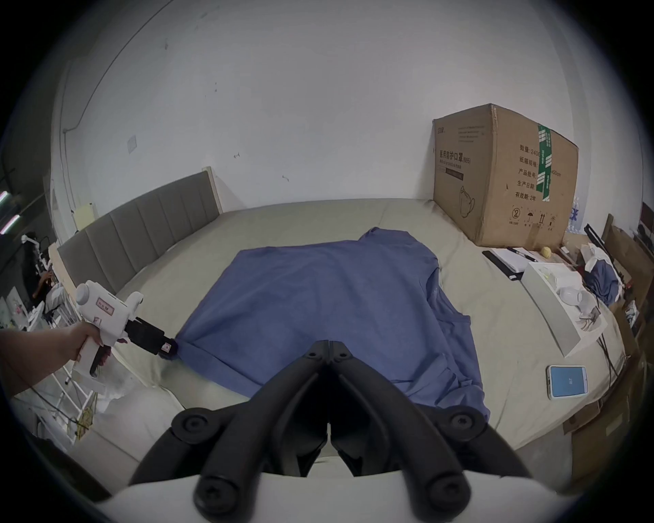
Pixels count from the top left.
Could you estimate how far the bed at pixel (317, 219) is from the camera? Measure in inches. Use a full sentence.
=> From the viewpoint of this photo, the bed at pixel (317, 219) is 34.5 inches away.
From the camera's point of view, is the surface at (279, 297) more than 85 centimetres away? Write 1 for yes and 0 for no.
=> 0
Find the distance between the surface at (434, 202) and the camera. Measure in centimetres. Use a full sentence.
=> The range from the camera to the surface at (434, 202) is 100.3 centimetres.
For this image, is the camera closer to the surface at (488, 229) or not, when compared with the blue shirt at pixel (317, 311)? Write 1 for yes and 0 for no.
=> 0
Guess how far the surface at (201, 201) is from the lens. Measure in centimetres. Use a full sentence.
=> In this image, the depth of the surface at (201, 201) is roughly 111.8 centimetres.
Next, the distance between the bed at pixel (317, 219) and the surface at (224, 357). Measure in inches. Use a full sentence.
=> The straight-line distance between the bed at pixel (317, 219) and the surface at (224, 357) is 27.4 inches.
